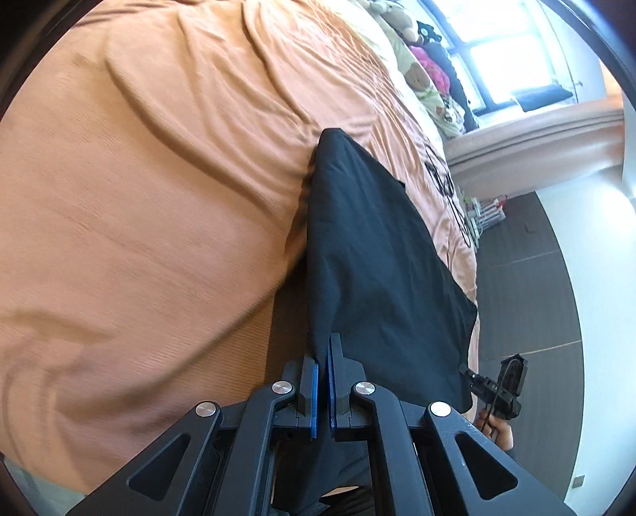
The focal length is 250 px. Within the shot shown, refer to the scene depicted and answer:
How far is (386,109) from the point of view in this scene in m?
0.472

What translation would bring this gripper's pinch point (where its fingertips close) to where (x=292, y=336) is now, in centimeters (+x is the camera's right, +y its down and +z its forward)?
(-1.6, 0.4, 1.9)

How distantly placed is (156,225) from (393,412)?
0.430ft

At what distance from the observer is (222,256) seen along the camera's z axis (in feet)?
0.429

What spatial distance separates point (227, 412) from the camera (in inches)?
2.50

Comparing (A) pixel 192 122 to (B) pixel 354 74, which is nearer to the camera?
(A) pixel 192 122

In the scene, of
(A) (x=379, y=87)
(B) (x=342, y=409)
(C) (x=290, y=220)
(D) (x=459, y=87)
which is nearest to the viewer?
(B) (x=342, y=409)

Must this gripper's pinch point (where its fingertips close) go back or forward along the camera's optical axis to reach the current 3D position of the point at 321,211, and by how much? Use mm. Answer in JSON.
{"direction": "forward", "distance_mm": 33}

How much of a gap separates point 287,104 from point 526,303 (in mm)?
1800

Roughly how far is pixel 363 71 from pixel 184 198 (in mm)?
641

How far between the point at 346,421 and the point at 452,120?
1771 mm

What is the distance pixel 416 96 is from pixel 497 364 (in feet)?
5.843

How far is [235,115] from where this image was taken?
159 millimetres

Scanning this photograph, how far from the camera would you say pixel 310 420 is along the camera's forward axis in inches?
2.49

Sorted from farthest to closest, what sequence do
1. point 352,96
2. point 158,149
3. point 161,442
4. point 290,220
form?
point 352,96
point 290,220
point 158,149
point 161,442

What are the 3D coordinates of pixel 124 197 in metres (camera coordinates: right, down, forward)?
(-0.100, -0.040, 0.092)

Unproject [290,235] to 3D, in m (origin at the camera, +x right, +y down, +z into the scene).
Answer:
(-0.020, -0.028, 0.170)

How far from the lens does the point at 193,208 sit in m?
0.122

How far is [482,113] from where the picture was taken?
1.566m

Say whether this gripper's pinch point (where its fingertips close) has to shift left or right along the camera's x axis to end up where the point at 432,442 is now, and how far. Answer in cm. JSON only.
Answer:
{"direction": "right", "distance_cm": 3.2}

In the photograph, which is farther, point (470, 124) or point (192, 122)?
point (470, 124)

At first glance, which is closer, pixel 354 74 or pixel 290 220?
pixel 290 220

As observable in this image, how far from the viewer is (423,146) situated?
66.4 centimetres

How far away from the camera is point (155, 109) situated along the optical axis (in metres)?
0.106

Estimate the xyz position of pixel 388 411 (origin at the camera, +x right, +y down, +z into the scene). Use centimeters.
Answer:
(2.0, 4.0, 6.1)

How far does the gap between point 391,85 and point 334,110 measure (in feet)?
1.831

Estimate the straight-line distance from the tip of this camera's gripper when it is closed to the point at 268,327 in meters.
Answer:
0.033
